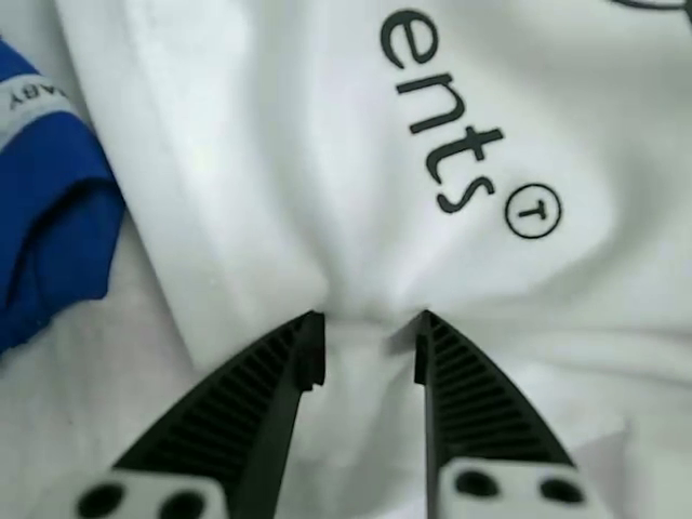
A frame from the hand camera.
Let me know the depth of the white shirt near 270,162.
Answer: 139 millimeters
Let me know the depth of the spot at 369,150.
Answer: 142 millimeters
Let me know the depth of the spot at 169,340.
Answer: 138 millimeters
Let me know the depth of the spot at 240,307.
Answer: 142 millimeters
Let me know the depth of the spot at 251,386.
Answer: 112 millimeters
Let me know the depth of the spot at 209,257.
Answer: 139 millimeters
